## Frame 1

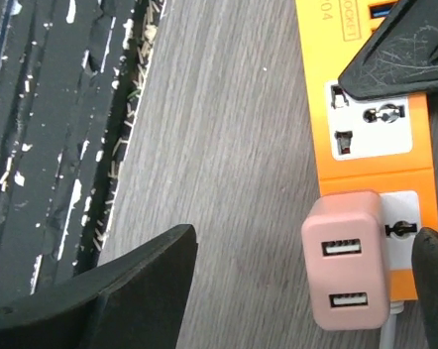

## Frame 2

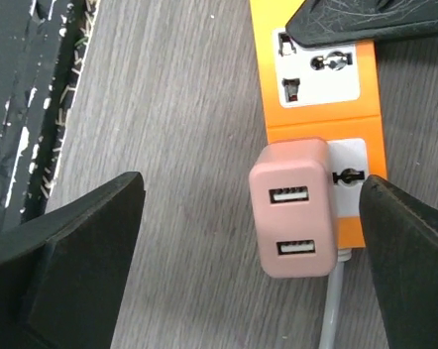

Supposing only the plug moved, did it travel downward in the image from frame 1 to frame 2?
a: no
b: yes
a
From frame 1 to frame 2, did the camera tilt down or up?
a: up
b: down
b
